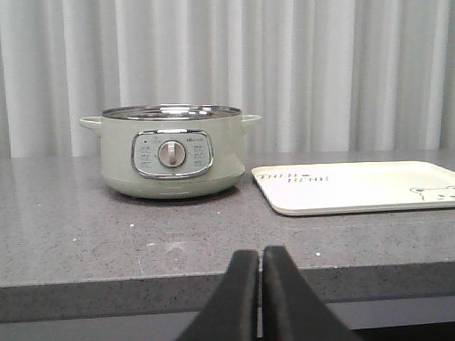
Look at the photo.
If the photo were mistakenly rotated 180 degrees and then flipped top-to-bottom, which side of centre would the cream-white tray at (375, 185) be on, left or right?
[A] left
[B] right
[A] left
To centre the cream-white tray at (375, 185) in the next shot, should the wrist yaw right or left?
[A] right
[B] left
[A] right
